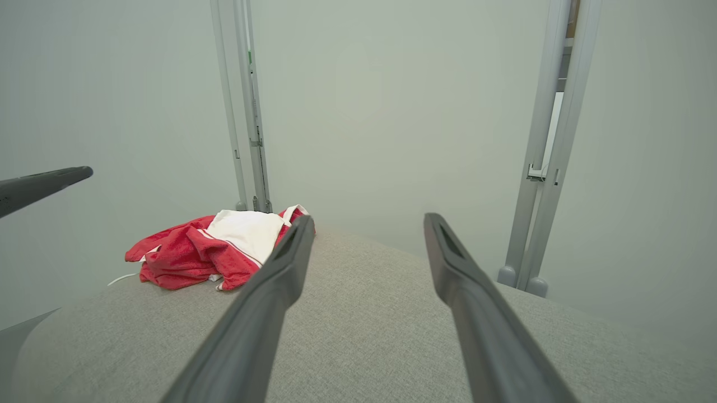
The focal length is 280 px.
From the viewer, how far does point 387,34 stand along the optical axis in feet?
2.415

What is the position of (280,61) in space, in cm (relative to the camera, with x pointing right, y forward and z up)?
(-28.4, 100.0, 51.0)

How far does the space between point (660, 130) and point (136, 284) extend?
3.046ft

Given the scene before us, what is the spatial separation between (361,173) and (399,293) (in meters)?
0.572

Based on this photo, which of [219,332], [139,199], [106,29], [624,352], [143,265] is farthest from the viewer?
[139,199]

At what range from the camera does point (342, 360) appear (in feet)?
0.925

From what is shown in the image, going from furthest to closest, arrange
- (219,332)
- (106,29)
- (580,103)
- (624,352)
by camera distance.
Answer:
1. (106,29)
2. (580,103)
3. (624,352)
4. (219,332)

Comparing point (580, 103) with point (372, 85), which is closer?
point (580, 103)

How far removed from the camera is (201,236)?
16.23 inches

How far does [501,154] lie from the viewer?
647 mm

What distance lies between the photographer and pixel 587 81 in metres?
0.515

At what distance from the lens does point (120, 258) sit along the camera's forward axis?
0.884 meters

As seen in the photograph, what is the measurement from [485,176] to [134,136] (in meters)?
1.055

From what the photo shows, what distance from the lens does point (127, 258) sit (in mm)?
473

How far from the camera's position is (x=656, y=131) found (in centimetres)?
47.0

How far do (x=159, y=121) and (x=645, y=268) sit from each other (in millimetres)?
1347

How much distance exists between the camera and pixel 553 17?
525mm

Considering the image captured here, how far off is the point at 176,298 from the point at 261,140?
908 mm

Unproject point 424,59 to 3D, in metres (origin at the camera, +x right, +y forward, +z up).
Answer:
(0.166, 0.697, 0.360)

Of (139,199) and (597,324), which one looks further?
(139,199)

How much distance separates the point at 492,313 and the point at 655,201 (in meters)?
0.672

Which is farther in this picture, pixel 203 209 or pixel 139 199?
pixel 203 209

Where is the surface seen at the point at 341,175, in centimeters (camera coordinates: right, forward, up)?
(-6.0, 96.5, 8.8)
